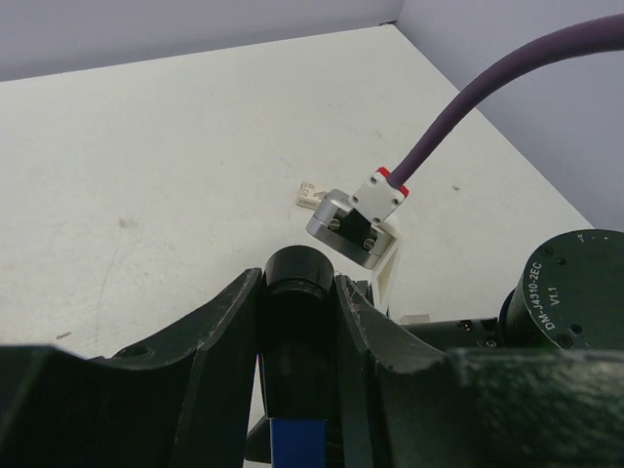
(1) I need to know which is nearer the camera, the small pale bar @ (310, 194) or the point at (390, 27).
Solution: the small pale bar @ (310, 194)
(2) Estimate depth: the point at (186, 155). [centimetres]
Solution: 48.5 centimetres
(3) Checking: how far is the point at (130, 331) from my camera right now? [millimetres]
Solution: 364 millimetres
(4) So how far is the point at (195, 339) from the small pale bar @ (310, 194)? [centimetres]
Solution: 40.6 centimetres
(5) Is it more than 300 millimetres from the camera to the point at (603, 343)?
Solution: no
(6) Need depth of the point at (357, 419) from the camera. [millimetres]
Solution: 30 millimetres
